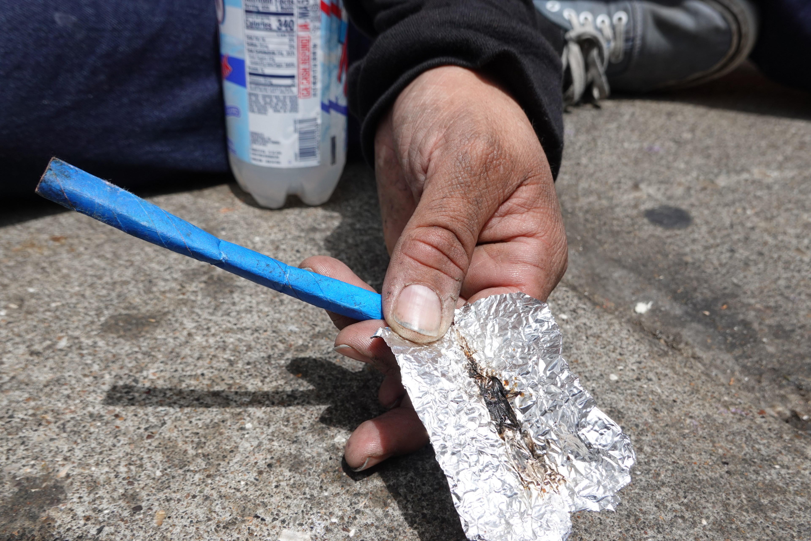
Query: Please compare the point at [147, 433] and the worn blue tube at [199, 241] and say which is nearer to the camera.
a: the worn blue tube at [199, 241] b: the point at [147, 433]
Result: a
Query: Please compare the point at [478, 2] and the point at [529, 167] and say which is nearer to the camera.
a: the point at [478, 2] b: the point at [529, 167]
Result: b
Query: is the camera less than 10 centimetres away from the point at [437, 114]
a: Yes b: No
Result: b
Query: Length of the straight line joining the point at [437, 114] and the worn blue tube at [199, 241]?
a: 11.5 centimetres b: 19.8 centimetres
Result: a
